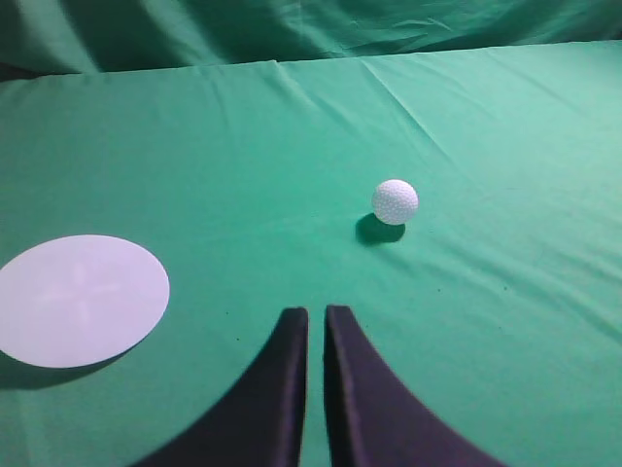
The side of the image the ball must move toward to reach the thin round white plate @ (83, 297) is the left.
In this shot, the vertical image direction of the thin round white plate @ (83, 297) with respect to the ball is down.
